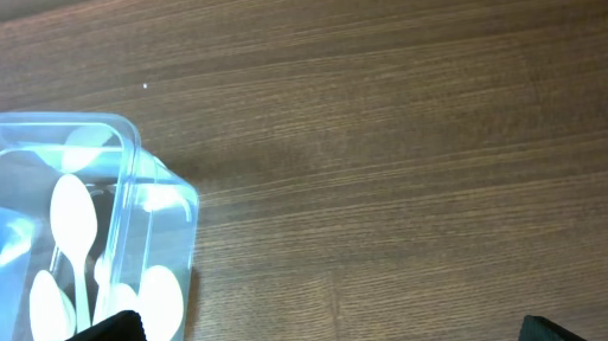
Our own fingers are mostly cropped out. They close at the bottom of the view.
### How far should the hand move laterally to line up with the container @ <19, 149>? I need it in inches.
left by 7.9

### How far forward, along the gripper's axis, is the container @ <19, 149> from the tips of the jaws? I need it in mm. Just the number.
160

